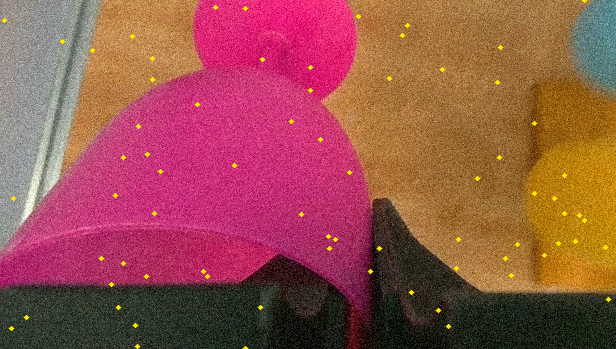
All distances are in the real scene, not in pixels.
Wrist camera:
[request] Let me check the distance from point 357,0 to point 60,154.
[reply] My estimate is 35.4cm.
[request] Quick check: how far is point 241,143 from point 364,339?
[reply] They're about 4.5cm apart.
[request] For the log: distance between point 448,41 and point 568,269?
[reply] Somewhere around 26.4cm.
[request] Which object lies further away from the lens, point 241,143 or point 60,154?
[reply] The more distant is point 60,154.
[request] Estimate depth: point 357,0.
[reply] I'd say 52.5cm.
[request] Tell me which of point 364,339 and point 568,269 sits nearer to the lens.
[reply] The closer one is point 364,339.
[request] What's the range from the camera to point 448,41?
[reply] I'd estimate 51.2cm.
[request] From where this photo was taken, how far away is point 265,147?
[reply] 10.5cm, roughly.
